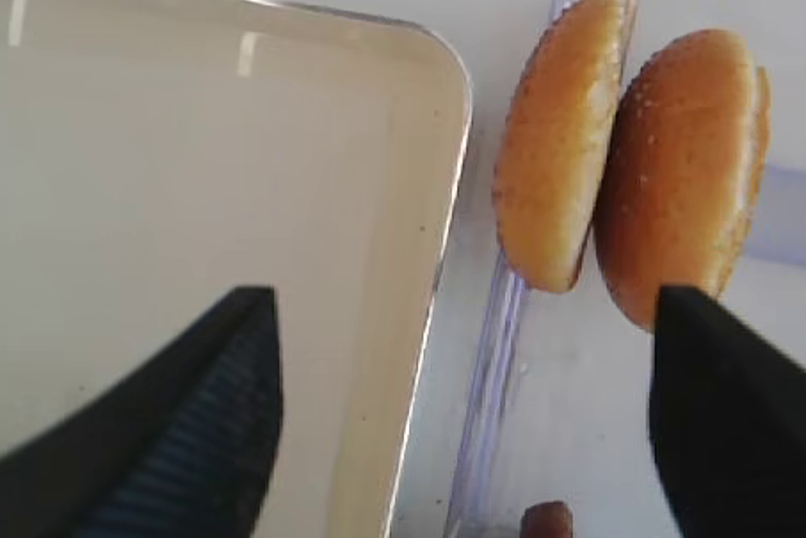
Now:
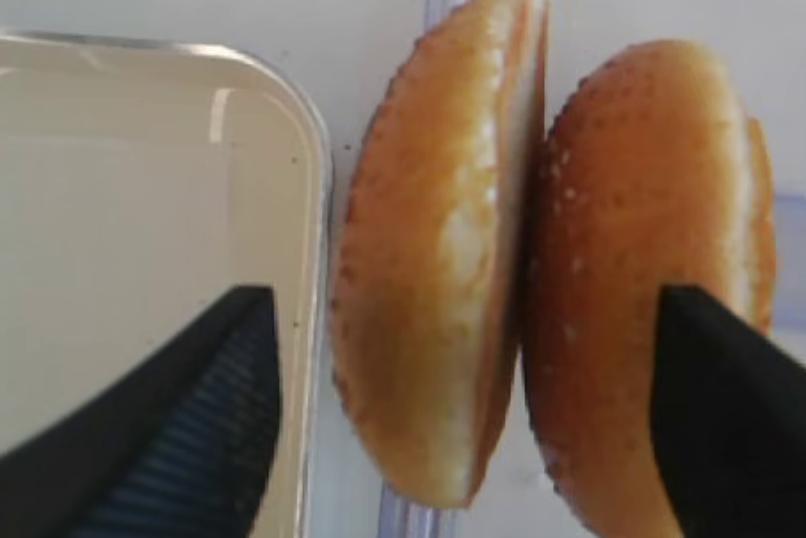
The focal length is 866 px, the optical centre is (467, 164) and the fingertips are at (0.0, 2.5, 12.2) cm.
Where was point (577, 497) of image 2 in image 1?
[622, 297]
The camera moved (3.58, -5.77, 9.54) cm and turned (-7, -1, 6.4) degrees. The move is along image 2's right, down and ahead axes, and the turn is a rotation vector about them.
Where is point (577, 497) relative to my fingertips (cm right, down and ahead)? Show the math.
In image 1: (622, 297)
Lens distortion: small
With the camera's turn undone = (622, 297) rotated by (7, 1, -6.4) degrees = (644, 172)
Disparity in y = 172 − 497 = -325 px
Pixels from centre = 172 − 164 = 8 px
Depth = (focal length × move down − pixels from centre × move ahead) ÷ disparity = (866 × (-5.77) − 8 × 9.54) ÷ (-325) = (-4996.82 − 76.32) ÷ (-325) = -5073.14 ÷ (-325) = 15.6 cm
Right of the camera = (x − centre x) × depth ÷ focal length = (577 − 467) × 15.6 ÷ 866 = 2.0 cm
Down from the camera = (y − centre y) × depth ÷ focal length = (497 − 164) × 15.6 ÷ 866 = 6.0 cm
From the fingertips = (right, down, depth) − fingertips = (2.0, 6.0, 15.6) − (0.0, 2.5, 12.2) = (2.0, 3.5, 3.4) cm
Between the fingers? no
